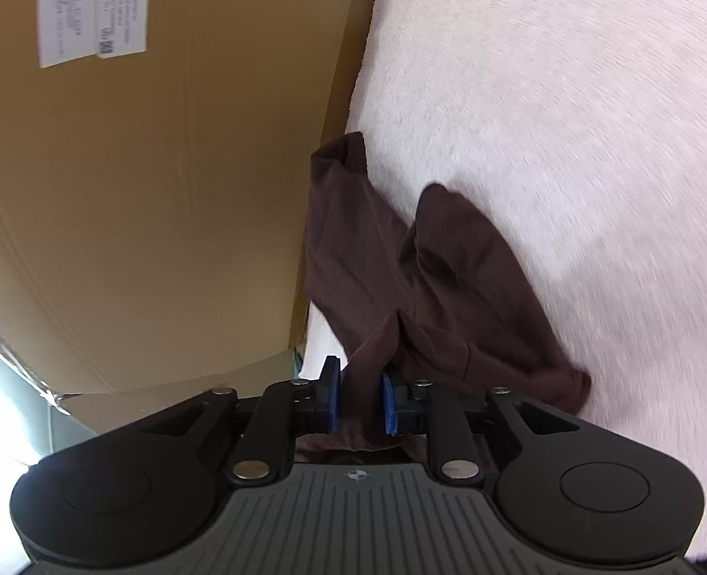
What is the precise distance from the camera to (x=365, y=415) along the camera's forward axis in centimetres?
13.1

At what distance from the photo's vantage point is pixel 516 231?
0.176m

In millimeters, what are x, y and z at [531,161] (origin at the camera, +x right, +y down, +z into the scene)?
(90, -64, 156)

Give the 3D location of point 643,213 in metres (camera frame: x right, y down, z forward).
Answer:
(0.117, -0.030, 0.106)

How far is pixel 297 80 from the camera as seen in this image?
0.921 feet

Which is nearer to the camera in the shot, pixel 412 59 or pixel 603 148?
pixel 603 148

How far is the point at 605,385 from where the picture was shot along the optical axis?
5.33 inches

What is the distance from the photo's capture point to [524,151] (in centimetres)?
15.8

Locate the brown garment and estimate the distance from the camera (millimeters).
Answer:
(450,273), 193 millimeters

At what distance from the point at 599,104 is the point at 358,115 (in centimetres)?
23.2

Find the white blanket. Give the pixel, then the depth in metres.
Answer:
[570, 135], 0.130 metres

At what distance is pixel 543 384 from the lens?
138 millimetres

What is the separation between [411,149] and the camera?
24.6 cm

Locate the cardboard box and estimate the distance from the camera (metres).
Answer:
(140, 207), 0.294 metres

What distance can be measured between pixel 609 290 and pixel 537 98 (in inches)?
3.87

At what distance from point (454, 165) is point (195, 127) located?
0.718ft

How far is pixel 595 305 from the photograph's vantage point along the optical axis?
13.8cm

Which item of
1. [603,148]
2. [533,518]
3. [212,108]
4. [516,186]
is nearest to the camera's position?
[533,518]

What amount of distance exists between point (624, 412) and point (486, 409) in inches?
4.10

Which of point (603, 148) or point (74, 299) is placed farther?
point (74, 299)
